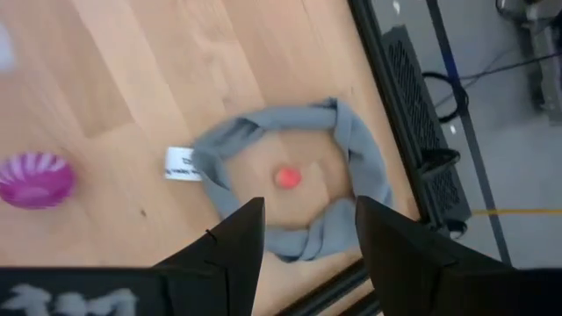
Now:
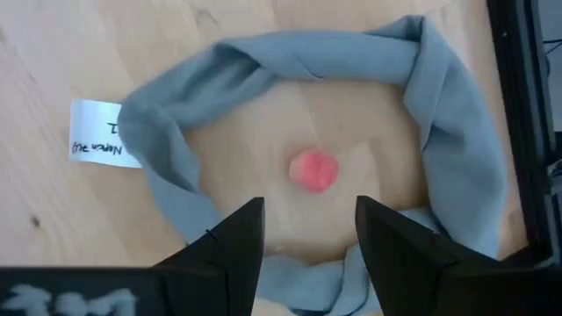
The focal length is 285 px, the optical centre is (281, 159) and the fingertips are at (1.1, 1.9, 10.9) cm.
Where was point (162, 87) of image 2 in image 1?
[210, 138]
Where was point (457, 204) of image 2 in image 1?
[365, 190]
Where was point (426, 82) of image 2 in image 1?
[342, 129]
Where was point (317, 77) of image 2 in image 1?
[287, 130]
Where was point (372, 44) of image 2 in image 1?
[313, 111]
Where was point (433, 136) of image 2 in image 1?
[351, 156]
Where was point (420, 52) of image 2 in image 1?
[337, 114]
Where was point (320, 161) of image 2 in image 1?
[291, 173]
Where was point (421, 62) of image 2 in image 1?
[338, 119]
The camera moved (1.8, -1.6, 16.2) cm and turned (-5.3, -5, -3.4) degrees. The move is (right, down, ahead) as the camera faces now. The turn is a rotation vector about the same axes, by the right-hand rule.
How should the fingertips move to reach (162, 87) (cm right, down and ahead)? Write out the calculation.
Same point in image 1: (210, 138)
Lens distortion: small
Corrected for the turn = (210, 138) rotated by (5.3, 5, 3.4) degrees = (237, 108)
Parallax in x = 237 - 162 = 75 px
Pixels from centre = 237 - 281 = -44 px
Depth = (focal length * move right - pixels from centre * move ahead) / parallax = (285 * 1.8 - (-44) * 16.2) / 75 = (513 - (-712.8)) / 75 = 1225.8 / 75 = 16.3 cm
Right of the camera = (x - centre x) * depth / focal length = (162 - 281) * 16.3 / 285 = -6.8 cm
Down from the camera = (y - centre y) * depth / focal length = (87 - 159) * 16.3 / 285 = -4.1 cm
Offset = (right, down, depth) - fingertips = (-6.8, -4.1, 16.3) - (1.1, 1.9, 10.9) = (-7.9, -6.0, 5.4) cm
Between the fingers? no
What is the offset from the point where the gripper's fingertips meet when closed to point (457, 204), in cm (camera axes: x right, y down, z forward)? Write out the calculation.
Same point in image 1: (365, 190)
Lens distortion: small
Corrected for the turn = (365, 190) rotated by (5.3, 5, 3.4) degrees = (391, 170)
Parallax in x = 391 - 457 = -66 px
Pixels from centre = 391 - 281 = 110 px
Depth = (focal length * move right - pixels from centre * move ahead) / parallax = (285 * 1.8 - 110 * 16.2) / (-66) = (513 - 1782) / (-66) = -1269 / (-66) = 19.2 cm
Right of the camera = (x - centre x) * depth / focal length = (457 - 281) * 19.2 / 285 = 11.9 cm
Down from the camera = (y - centre y) * depth / focal length = (204 - 159) * 19.2 / 285 = 3.0 cm
Offset = (right, down, depth) - fingertips = (11.9, 3.0, 19.2) - (1.1, 1.9, 10.9) = (10.8, 1.1, 8.3) cm
Between the fingers? no
